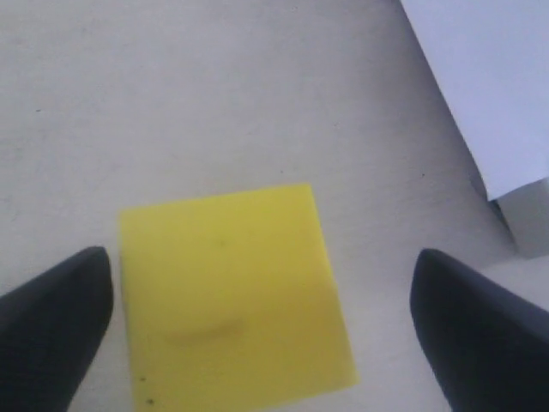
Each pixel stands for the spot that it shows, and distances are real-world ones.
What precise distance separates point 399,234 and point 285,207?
0.089 metres

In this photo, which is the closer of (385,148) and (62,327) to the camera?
(62,327)

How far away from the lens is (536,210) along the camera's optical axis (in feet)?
0.585

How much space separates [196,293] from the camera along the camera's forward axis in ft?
0.377

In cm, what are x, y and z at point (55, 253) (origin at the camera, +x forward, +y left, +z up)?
(17.0, 8.7, -2.7)

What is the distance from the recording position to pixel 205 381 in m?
0.108

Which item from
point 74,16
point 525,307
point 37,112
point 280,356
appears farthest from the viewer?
point 74,16

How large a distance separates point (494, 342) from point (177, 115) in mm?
159

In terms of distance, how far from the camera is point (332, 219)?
0.192 meters

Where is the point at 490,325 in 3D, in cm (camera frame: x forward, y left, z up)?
(8.9, -4.7, -2.9)

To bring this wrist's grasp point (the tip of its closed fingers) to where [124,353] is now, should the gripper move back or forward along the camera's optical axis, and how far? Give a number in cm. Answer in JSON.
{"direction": "forward", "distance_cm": 3.9}

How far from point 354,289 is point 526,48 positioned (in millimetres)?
137

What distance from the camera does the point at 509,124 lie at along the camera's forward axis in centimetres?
17.8

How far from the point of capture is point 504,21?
19.9 cm

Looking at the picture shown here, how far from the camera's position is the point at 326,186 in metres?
0.197

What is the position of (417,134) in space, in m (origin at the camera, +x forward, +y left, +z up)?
(0.215, -0.077, 0.027)

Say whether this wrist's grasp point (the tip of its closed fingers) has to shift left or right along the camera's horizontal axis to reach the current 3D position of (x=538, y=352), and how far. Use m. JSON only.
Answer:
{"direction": "right", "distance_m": 0.048}

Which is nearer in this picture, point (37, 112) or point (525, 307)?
point (525, 307)

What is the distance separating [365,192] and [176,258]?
0.111 m

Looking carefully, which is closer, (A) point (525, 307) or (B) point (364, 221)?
(A) point (525, 307)

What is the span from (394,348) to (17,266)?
158 millimetres

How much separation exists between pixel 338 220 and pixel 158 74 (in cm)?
11.3

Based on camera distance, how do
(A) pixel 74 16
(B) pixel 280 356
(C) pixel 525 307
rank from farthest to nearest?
(A) pixel 74 16 → (B) pixel 280 356 → (C) pixel 525 307

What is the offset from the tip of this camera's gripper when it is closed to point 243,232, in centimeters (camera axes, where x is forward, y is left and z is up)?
(0.1, 0.7, 1.5)

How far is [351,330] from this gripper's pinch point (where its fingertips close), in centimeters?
7.2

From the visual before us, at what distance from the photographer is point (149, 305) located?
0.369ft

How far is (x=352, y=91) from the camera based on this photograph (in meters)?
0.218
